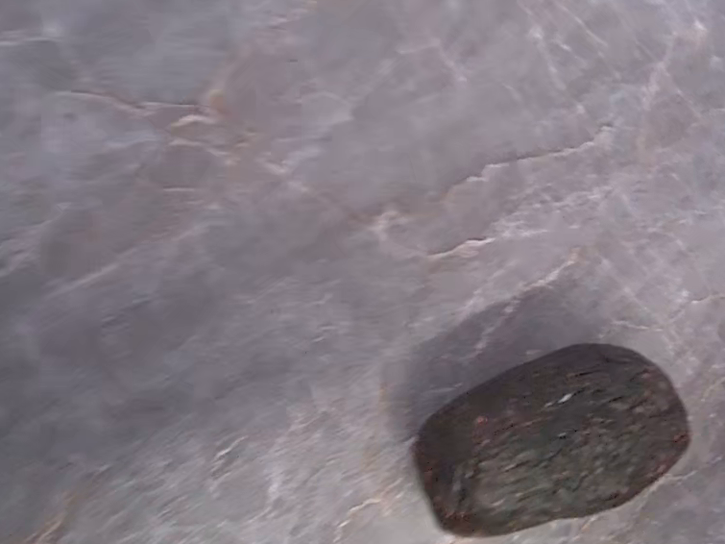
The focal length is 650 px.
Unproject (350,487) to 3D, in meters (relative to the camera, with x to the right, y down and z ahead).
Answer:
(-0.003, 0.068, 0.215)

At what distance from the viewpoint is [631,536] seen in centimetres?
21.3

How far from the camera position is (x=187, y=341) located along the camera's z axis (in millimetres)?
225

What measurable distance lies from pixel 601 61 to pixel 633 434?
0.476 feet

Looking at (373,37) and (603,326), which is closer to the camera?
(603,326)

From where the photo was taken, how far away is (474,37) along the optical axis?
0.834 ft

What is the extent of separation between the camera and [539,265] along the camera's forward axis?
23.5cm

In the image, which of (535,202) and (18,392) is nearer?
(18,392)

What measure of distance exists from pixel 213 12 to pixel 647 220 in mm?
171

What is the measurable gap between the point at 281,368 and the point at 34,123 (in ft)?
0.35

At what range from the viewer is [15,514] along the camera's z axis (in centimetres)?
21.1

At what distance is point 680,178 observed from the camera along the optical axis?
0.804 ft

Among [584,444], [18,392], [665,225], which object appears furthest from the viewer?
[665,225]

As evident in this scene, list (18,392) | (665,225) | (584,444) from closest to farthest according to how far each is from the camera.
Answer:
1. (584,444)
2. (18,392)
3. (665,225)

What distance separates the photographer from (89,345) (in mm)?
224

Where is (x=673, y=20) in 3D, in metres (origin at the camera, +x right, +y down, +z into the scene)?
(0.127, -0.094, 0.260)

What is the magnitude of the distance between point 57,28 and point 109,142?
0.04m

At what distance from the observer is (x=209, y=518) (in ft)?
0.69

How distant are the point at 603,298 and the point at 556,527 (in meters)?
0.08

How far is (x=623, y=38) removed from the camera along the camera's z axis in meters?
0.26

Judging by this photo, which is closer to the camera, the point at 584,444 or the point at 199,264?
the point at 584,444

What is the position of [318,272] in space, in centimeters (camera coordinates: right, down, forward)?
(-1.3, 0.1, 23.2)

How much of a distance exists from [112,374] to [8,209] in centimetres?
5.8
